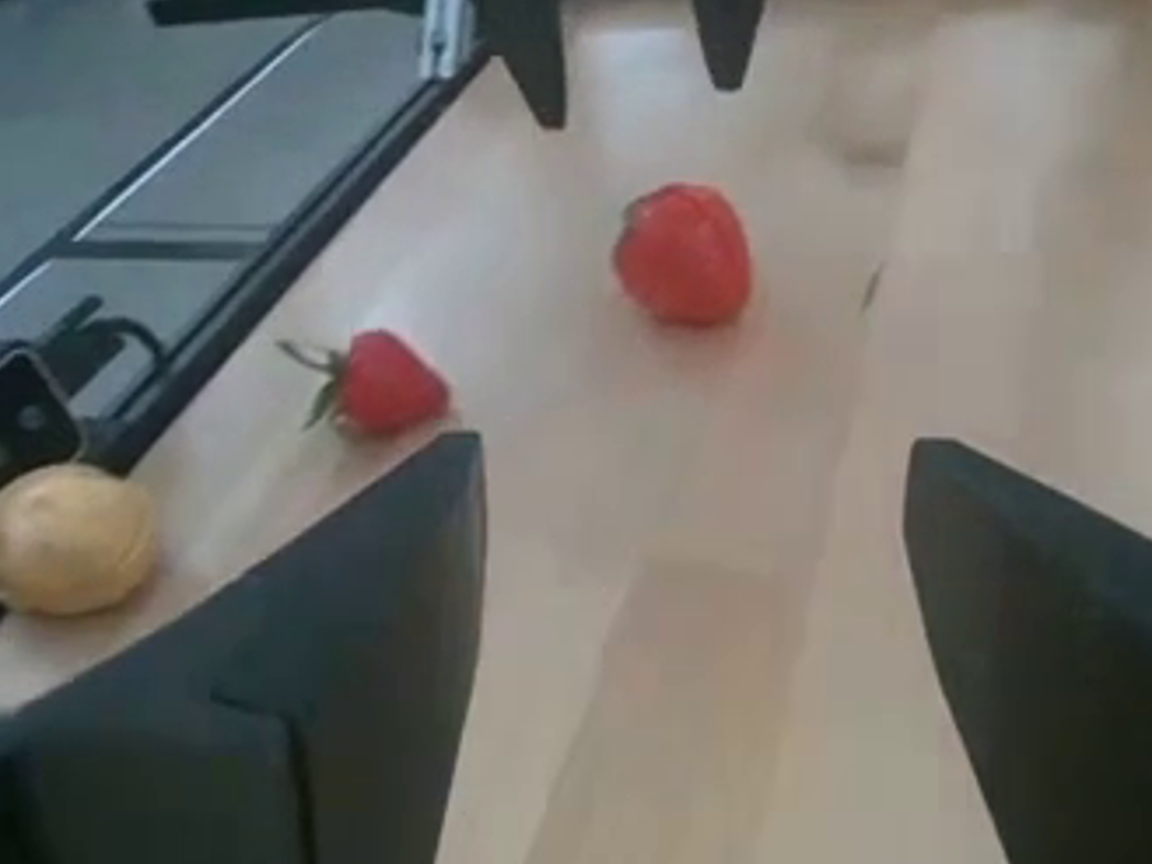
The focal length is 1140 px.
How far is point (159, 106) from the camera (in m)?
3.448
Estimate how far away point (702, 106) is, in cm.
53.2
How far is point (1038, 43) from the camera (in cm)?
51.4
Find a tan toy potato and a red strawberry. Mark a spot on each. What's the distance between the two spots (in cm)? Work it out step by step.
Tan toy potato: pixel (61, 547), depth ~ 31.5 cm
Red strawberry: pixel (379, 397), depth ~ 36.4 cm
Offset across the image ~ 8.9 cm
Depth offset = 36.4 - 31.5 = 4.9 cm
Total distance = sqrt(offset across the image**2 + depth offset**2) = sqrt(8.9**2 + 4.9**2) = 10.2 cm
